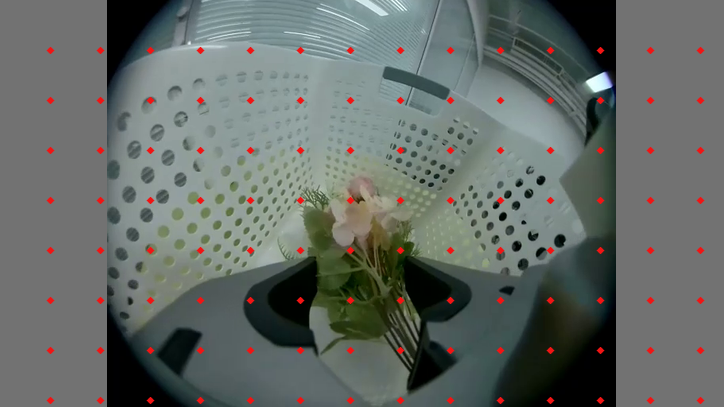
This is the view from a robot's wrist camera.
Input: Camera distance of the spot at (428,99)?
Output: approximately 31.3 inches
